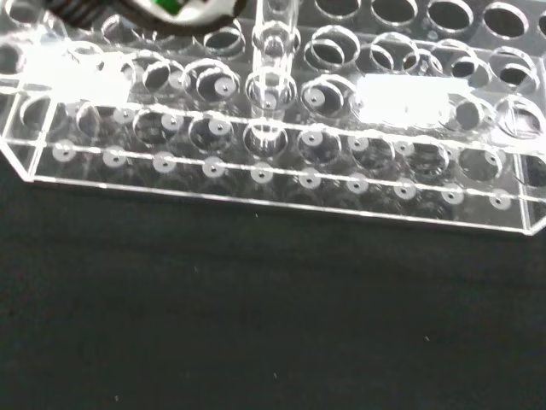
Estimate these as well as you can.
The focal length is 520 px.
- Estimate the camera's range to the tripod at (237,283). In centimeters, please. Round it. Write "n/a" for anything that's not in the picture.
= n/a
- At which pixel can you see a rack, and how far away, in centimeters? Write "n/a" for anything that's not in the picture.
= (273,184), 26 cm
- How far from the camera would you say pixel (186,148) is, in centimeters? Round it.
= 22
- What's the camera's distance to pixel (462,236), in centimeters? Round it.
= 26
